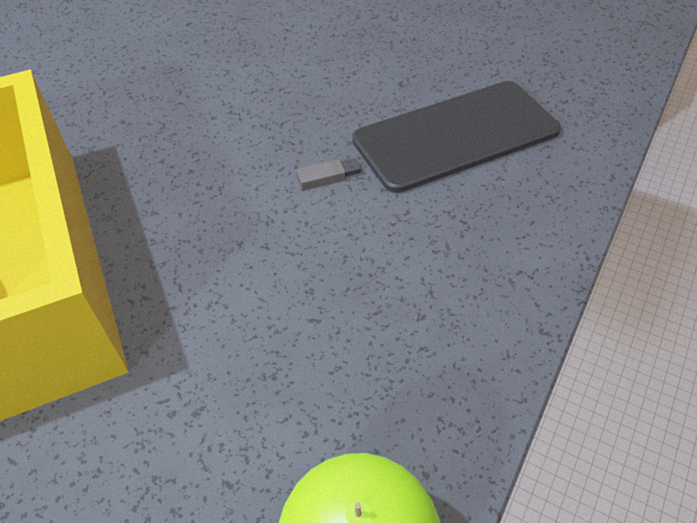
Distance from camera: which is greater, the phone at x=453, y=135 or the spot at x=59, y=388?
the phone at x=453, y=135
At what distance from the camera does the spot at x=506, y=139 appear? Report lengths in millimeters.
462 mm
The plug at x=327, y=173 to the phone at x=453, y=135, how far? Report lengths in millimeters.
99 mm
Assess if the spot at x=569, y=355 is at a larger distance from the camera than the spot at x=426, y=161. Yes or no?
yes
From this vantage point, how far off is the plug at x=327, y=173? Report lengths in millimeters.
445 mm
camera to the spot at x=358, y=446 distance pls
Report lengths in millimeters.
328 mm
Say how far the spot at x=358, y=446 is from the spot at x=569, y=355. Report lengths in millimeters.
1140 mm
which of the spot at x=349, y=474 and the spot at x=41, y=323 does the camera see from farther away
the spot at x=41, y=323
